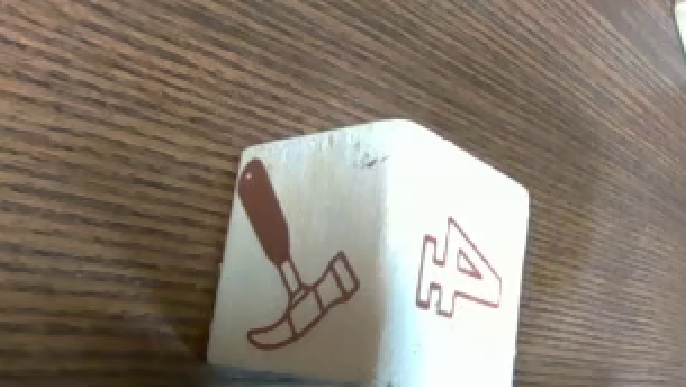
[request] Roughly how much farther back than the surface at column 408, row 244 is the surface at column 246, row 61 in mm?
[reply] 25
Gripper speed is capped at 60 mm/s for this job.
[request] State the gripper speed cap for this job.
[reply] 60 mm/s
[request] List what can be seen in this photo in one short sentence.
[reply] A pale block with a hammer picture and a number 4 on its sides, and a bit of something white at the top right edge.
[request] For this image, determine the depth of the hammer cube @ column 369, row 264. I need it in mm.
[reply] 79
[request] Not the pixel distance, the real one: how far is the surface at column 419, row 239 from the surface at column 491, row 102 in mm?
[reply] 81
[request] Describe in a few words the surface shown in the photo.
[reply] Brown surface with a wood-grain pattern
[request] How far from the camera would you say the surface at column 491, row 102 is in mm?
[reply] 156
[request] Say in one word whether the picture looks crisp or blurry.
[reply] Blurry
